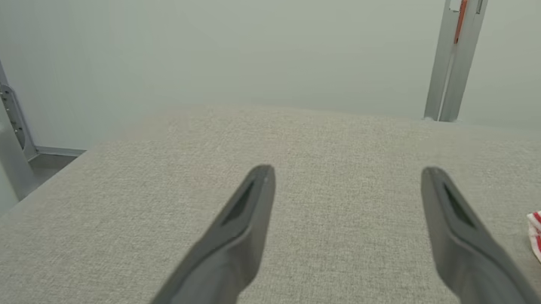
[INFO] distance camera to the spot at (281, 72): 32.1 in
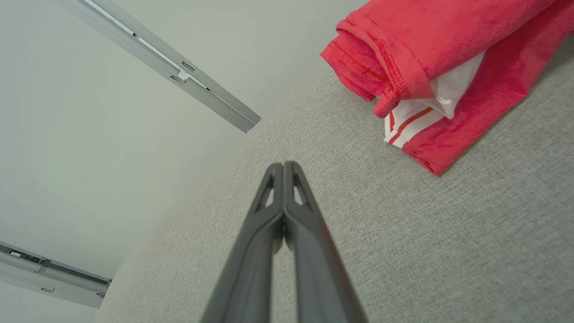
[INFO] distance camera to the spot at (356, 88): 9.5 in
